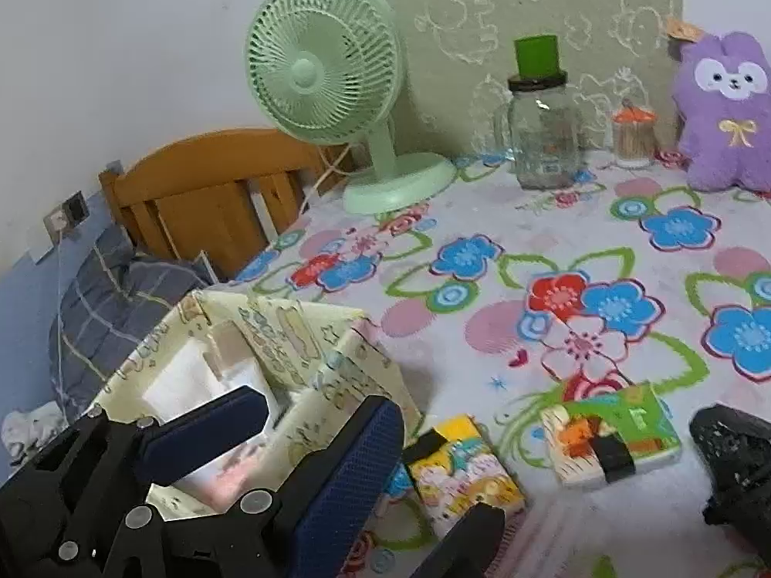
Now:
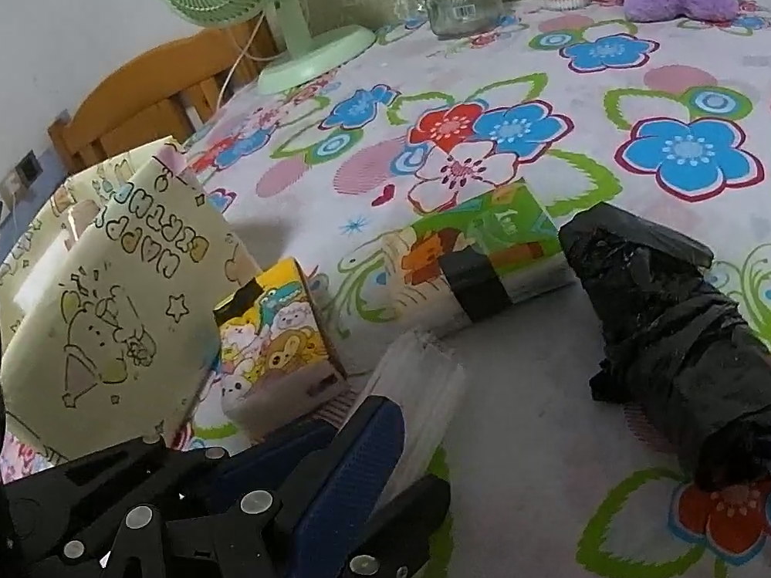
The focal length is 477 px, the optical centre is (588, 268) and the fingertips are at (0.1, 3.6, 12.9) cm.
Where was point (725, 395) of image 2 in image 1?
out of view
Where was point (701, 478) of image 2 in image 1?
out of view
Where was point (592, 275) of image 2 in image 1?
[712, 454]
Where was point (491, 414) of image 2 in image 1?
[637, 533]
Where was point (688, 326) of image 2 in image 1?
[767, 481]
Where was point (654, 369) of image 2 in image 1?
[747, 507]
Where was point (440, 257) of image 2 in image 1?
[590, 438]
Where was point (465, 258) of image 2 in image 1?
[610, 444]
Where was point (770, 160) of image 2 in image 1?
out of view
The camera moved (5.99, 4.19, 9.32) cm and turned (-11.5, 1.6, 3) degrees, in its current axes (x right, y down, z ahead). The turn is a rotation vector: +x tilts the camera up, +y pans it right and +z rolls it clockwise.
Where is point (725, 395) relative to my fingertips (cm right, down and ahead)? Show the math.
In image 1: out of view, so can't triangulate
Depth by eye: about 12.2 cm
Right of the camera: about 3.7 cm
Down from the camera: about 3.4 cm
From the fingertips = (right, down, depth) - fingertips = (3.7, 3.4, 12.2) - (0.1, 3.6, 12.9) = (3.6, -0.2, -0.7) cm
Would closing now pinch that exact spot? maybe
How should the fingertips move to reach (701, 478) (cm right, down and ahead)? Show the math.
In image 1: out of view, so can't triangulate
Depth by eye: about 11.7 cm
Right of the camera: about 3.0 cm
Down from the camera: about 5.7 cm
From the fingertips = (right, down, depth) - fingertips = (3.0, 5.7, 11.7) - (0.1, 3.6, 12.9) = (2.9, 2.1, -1.2) cm
Would closing now pinch that exact spot? maybe
